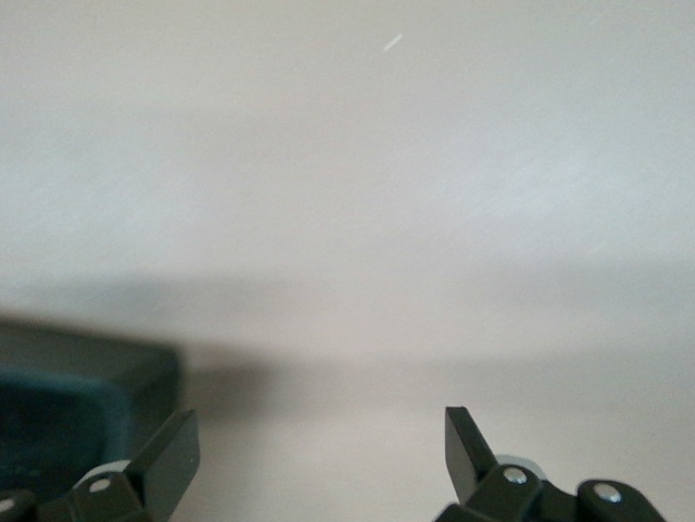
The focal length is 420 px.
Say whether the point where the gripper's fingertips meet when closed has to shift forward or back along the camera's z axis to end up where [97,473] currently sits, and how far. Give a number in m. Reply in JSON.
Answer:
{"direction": "back", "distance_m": 0.058}

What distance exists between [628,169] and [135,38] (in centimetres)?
34.5

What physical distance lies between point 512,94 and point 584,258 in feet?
0.403

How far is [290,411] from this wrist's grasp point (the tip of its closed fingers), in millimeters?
143

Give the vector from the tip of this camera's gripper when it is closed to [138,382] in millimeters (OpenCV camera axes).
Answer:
(-107, 7, 69)

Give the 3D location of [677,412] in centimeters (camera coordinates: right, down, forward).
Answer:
(23.1, 10.6, 29.5)

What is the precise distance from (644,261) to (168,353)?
332mm

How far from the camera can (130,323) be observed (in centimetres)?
29.1

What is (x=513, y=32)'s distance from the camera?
280 millimetres

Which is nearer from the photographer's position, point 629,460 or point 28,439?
point 28,439

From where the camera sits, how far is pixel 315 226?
0.287 m

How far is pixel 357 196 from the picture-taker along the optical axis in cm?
28.6

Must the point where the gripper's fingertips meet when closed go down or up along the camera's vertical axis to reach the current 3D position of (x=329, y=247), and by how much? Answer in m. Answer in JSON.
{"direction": "up", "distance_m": 0.070}

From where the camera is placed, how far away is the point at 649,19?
0.915 ft

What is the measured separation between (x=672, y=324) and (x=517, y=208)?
138 millimetres

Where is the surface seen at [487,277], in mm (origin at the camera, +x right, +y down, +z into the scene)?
(94, 10, 290)

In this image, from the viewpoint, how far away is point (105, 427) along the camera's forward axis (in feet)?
0.905

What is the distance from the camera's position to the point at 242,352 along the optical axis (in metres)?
0.293

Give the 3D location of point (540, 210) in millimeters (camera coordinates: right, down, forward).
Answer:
(130, -36, 287)

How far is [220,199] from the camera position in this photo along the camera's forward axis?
28.7 centimetres

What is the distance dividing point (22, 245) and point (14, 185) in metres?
0.041

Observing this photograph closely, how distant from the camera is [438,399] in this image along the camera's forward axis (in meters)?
0.295

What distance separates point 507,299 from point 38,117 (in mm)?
342
